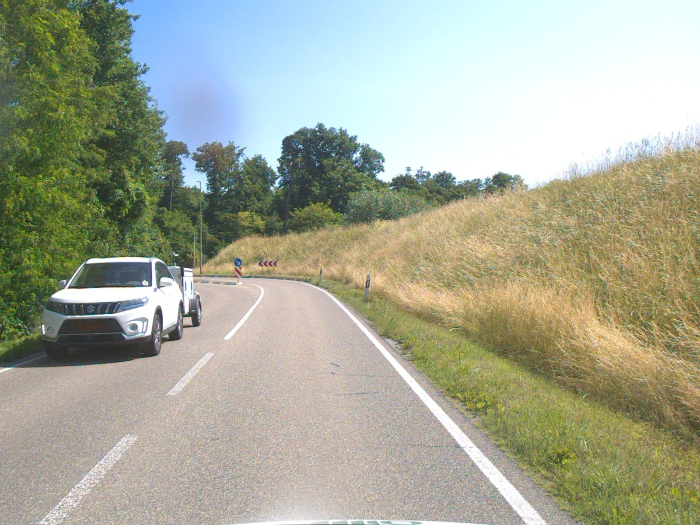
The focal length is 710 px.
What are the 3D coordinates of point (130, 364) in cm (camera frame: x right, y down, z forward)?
(-331, 146, 1054)

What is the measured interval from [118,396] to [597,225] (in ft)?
43.6

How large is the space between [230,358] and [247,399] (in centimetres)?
347

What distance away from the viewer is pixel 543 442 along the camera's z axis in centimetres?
565

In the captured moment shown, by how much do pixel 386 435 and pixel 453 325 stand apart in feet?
30.3

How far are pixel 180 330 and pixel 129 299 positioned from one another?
2975mm

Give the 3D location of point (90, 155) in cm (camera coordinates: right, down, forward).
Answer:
(-1009, -396, 2721)

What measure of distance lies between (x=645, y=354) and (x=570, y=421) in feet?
7.67

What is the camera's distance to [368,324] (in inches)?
655

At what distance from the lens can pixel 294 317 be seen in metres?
19.1

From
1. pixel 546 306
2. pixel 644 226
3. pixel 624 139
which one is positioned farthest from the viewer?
pixel 624 139

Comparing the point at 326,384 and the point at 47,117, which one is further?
the point at 47,117

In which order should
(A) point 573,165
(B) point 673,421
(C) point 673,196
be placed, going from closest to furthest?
(B) point 673,421
(C) point 673,196
(A) point 573,165

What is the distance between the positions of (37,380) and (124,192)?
2658 cm

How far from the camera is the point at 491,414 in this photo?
22.8 feet

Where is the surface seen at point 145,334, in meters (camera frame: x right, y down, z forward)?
(-3.39, 1.13, 11.60)

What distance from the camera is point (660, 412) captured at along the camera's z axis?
7.24 meters

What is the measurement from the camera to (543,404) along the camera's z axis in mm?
6923

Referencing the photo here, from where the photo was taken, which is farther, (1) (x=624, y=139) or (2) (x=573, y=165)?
(2) (x=573, y=165)

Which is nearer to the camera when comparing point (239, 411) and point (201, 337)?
point (239, 411)

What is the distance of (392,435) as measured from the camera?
621 centimetres

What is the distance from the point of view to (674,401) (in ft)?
23.2

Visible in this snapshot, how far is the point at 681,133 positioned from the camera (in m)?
20.9
